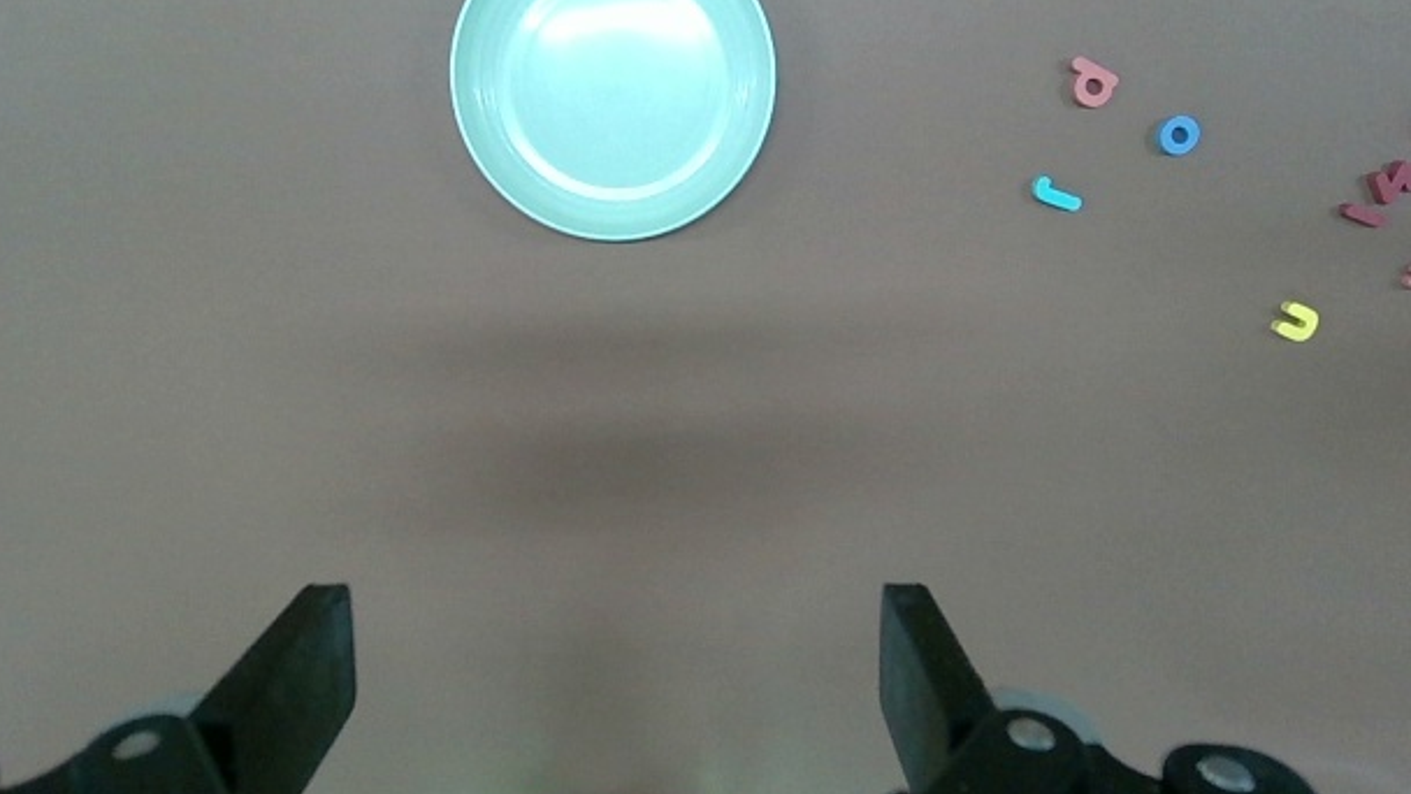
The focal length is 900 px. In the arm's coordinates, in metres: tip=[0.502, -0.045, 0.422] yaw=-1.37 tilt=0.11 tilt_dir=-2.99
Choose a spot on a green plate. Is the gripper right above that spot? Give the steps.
Green plate: pixel (613, 59)
Where the gripper would land: (661, 235)
Gap right in the image ≈ -0.028 m
Gap up in the image ≈ 0.109 m
Image right, in the arm's axes = (cos(yaw), sin(yaw)) = (cos(-1.37), sin(-1.37)) = (0.199, -0.980)
Image up, in the arm's axes = (-sin(yaw), cos(yaw)) = (0.980, 0.199)
Move = gap right × image right + gap up × image up = -0.028 × (0.199, -0.980) + 0.109 × (0.980, 0.199) = (0.101, 0.049) m
Goal = tip + move = (0.502, -0.045) + (0.101, 0.049) = (0.603, 0.004) m
Distance to move = √(0.101² + 0.049²) = 0.112 m
Lined up (within 0.02 m)? 0.112 ≥ 0.02, so no
